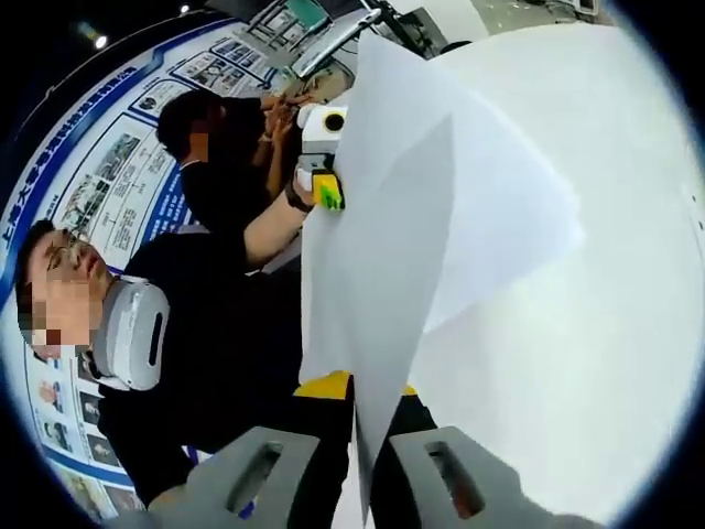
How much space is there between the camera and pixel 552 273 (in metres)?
0.15

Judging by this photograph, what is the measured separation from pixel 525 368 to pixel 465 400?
6.2cm

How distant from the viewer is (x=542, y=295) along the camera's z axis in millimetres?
149

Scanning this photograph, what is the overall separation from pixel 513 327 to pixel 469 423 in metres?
0.10

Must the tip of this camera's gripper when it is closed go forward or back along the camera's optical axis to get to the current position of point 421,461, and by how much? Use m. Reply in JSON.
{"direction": "back", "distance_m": 0.084}

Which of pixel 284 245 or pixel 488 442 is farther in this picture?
pixel 284 245

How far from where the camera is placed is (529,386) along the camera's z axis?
0.438 feet

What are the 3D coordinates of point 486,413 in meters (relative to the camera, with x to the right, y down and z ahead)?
(0.117, 0.129, 0.149)

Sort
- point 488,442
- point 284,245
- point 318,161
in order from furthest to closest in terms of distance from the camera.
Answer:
1. point 284,245
2. point 318,161
3. point 488,442

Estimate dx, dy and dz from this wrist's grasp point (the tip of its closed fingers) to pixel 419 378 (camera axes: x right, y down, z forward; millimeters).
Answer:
(53, 54, 75)

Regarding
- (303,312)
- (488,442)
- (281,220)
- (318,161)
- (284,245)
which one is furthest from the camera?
(284,245)

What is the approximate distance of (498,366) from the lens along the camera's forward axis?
0.16 metres

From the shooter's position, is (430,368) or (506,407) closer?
(506,407)

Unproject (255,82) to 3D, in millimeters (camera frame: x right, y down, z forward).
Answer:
(-1323, -2492, 2149)

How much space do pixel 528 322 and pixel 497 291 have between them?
4.2 centimetres

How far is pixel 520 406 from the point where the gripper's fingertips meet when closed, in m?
0.14

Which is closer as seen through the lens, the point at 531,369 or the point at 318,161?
the point at 531,369

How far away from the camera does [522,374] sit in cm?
14.2

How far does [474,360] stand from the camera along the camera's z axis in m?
0.17

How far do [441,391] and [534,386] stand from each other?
0.295 ft

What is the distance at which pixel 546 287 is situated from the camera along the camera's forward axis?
0.15 meters

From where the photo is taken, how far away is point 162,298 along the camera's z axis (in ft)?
0.93

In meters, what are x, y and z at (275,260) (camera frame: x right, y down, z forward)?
(-0.197, -0.018, 0.566)

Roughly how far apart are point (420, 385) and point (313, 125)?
30.5cm

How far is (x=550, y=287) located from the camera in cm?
14.6

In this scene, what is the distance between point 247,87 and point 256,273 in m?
2.95

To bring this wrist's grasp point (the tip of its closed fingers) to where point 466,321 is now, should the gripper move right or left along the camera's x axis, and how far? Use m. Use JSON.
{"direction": "right", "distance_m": 0.092}
